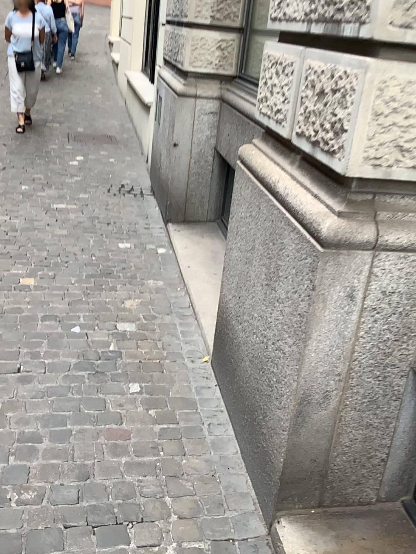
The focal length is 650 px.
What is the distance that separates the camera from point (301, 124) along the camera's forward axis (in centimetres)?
202

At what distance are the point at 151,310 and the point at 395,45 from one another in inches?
83.0

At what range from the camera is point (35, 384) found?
8.53 ft

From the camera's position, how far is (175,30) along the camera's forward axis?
470 centimetres

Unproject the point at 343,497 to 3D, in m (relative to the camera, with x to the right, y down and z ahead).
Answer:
(0.41, 0.66, 1.96)

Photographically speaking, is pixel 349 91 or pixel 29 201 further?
pixel 29 201

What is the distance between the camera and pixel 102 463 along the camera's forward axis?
2185mm

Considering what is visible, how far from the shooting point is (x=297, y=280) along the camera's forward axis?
1.85m

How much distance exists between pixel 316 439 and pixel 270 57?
1.31 m

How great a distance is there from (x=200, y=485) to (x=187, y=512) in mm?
145

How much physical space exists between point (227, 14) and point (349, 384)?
351cm

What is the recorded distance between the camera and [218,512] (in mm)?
2005

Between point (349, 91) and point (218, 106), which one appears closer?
point (349, 91)

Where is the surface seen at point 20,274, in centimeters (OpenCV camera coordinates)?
(-106, -1, 365)

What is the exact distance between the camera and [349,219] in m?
1.63

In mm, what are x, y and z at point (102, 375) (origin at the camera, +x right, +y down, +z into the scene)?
(-444, 414, 2721)

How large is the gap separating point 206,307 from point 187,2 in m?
2.33

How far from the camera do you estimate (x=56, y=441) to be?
2264 millimetres

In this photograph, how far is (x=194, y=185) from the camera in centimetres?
479

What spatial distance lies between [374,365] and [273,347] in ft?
0.98
